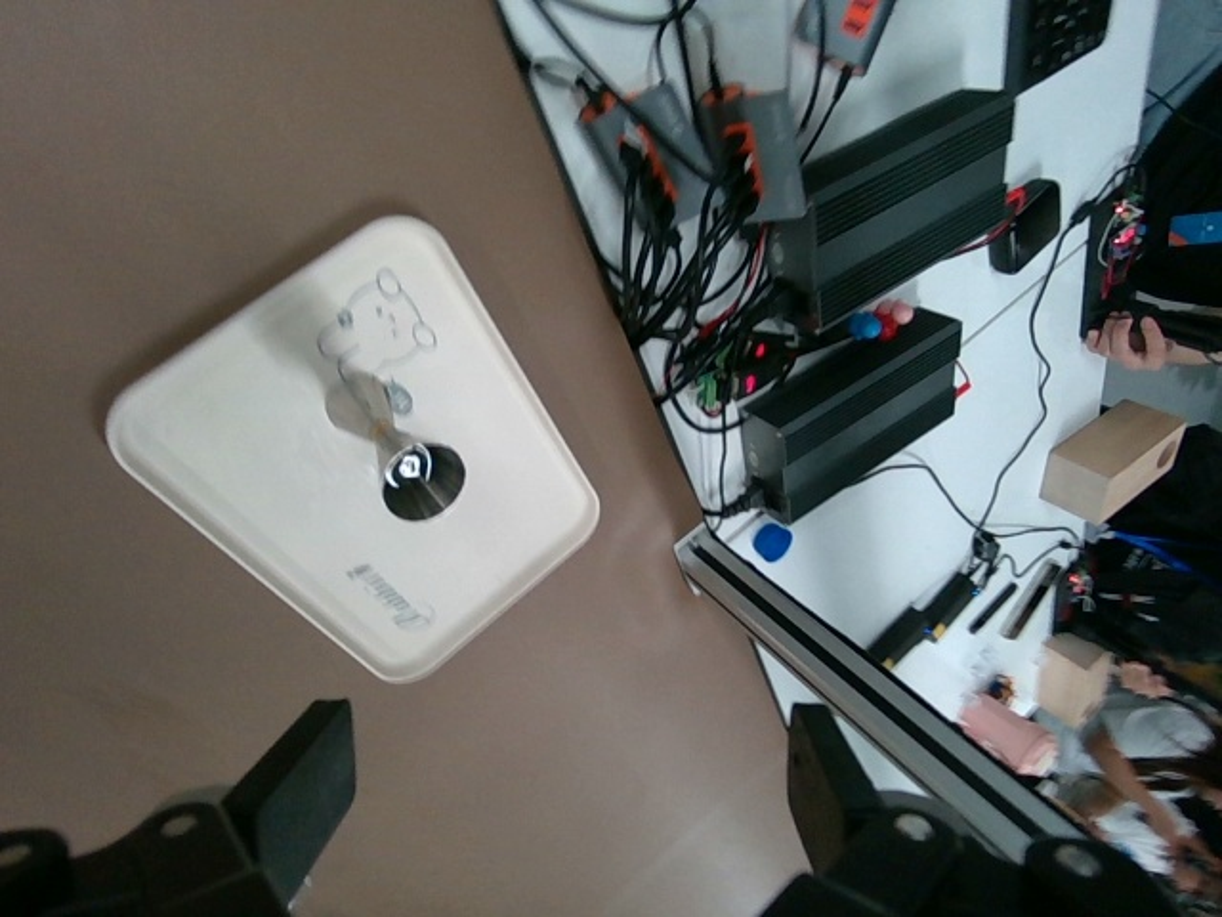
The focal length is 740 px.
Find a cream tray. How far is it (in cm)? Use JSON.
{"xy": [230, 430], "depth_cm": 43.2}
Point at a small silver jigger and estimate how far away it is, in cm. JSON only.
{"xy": [417, 480], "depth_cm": 38.0}
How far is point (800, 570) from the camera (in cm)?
86.3
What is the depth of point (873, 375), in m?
0.680
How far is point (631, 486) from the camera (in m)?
0.639
